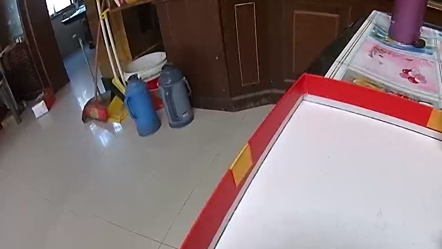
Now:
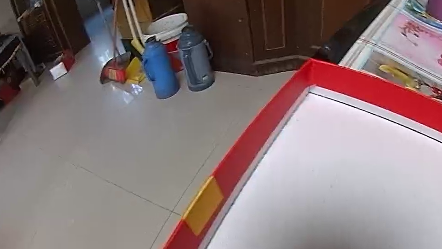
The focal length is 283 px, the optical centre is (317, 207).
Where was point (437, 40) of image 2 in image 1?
[398, 58]
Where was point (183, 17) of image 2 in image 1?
[162, 55]
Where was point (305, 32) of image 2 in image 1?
[278, 66]
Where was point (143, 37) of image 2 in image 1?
[124, 76]
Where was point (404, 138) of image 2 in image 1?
[377, 127]
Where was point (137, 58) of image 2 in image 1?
[118, 97]
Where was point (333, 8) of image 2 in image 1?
[304, 42]
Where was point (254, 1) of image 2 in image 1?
[229, 38]
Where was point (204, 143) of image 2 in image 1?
[188, 177]
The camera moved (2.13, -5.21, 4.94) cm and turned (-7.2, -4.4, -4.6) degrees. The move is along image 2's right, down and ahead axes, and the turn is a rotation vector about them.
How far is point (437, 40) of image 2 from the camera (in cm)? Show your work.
In image 1: (398, 58)
Lens distortion: too large to triangulate
Depth ≈ 30.2 cm
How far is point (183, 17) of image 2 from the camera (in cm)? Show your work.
In image 1: (162, 55)
Lens distortion: too large to triangulate
Depth ≈ 121.6 cm
